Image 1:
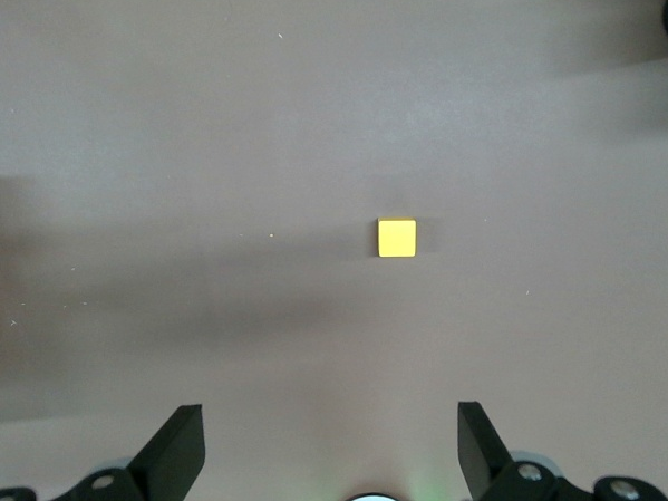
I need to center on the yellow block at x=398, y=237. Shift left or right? right
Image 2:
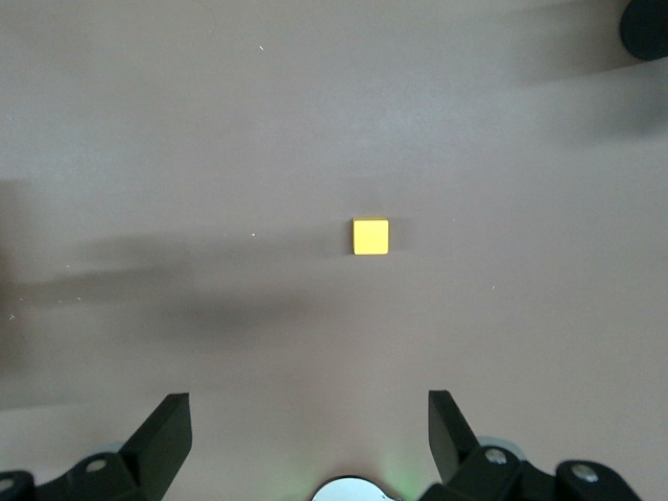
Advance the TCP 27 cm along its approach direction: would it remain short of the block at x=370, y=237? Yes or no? yes
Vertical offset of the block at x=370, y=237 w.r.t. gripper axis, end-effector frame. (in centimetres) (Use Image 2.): 3.1 up
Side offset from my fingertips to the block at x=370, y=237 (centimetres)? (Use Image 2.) 6.3 to the right
